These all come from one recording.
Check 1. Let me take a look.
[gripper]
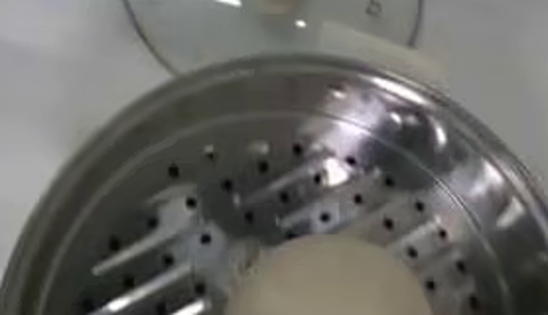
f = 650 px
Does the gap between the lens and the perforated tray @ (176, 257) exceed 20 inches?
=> No.
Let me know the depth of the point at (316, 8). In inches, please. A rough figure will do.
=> Approx. 24 inches.
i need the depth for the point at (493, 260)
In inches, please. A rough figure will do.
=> Approx. 15 inches.
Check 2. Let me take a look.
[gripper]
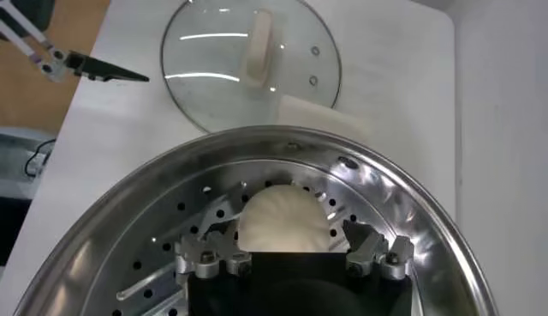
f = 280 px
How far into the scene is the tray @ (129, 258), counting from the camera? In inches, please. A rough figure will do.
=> Approx. 9 inches.
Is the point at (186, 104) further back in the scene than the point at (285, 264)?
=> Yes.
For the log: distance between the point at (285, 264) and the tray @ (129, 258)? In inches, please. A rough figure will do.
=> Approx. 6 inches.
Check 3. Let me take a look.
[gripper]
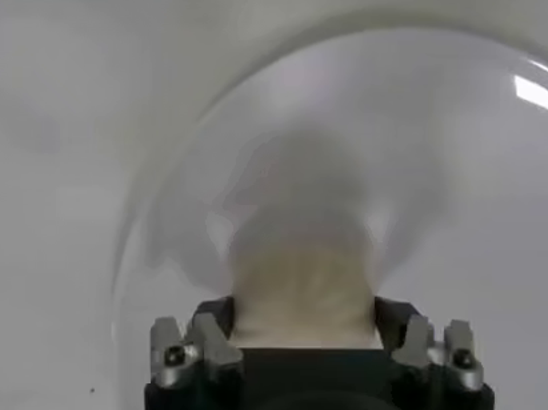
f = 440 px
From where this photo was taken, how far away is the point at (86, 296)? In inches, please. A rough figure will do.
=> Approx. 10 inches.
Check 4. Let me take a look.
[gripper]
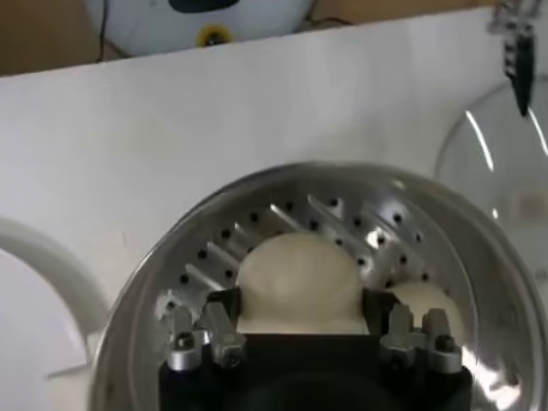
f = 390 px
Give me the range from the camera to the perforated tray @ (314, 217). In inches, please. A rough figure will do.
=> Approx. 12 inches.
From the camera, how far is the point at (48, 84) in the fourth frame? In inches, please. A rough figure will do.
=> Approx. 16 inches.
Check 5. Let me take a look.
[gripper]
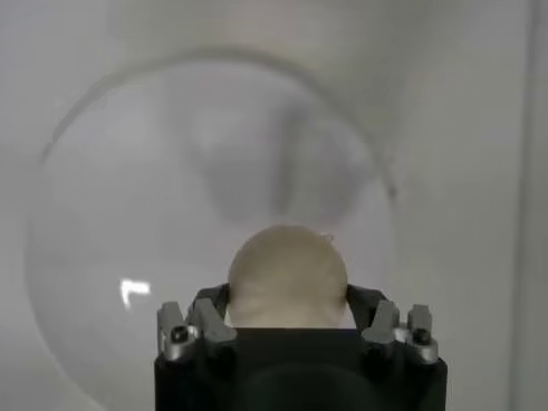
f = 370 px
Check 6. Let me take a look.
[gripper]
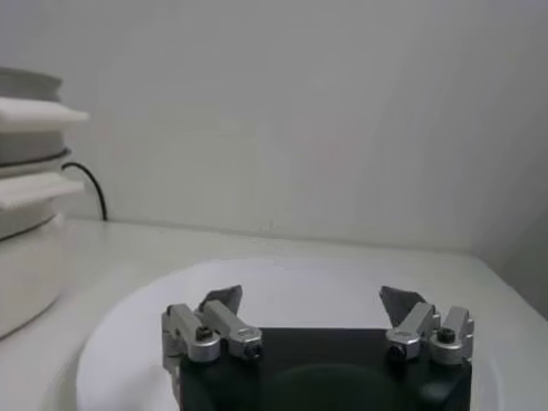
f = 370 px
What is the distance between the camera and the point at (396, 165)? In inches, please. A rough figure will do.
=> Approx. 22 inches.
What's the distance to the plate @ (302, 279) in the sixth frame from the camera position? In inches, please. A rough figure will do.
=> Approx. 16 inches.
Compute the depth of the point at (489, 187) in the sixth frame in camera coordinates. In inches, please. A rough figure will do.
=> Approx. 21 inches.
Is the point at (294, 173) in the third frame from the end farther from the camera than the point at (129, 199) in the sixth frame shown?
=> No.
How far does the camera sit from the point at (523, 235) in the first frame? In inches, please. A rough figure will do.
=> Approx. 14 inches.
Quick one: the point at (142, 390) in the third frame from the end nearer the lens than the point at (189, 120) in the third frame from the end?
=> Yes.
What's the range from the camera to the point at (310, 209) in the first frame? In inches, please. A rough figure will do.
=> Approx. 15 inches.
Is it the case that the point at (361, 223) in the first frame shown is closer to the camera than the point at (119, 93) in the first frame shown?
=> Yes.
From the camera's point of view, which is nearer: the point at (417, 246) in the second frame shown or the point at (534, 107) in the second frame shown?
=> The point at (417, 246) in the second frame shown.
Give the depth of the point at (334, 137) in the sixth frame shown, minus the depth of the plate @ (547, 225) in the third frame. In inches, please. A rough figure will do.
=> 12 inches.
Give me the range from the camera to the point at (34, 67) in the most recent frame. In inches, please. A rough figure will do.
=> Approx. 24 inches.
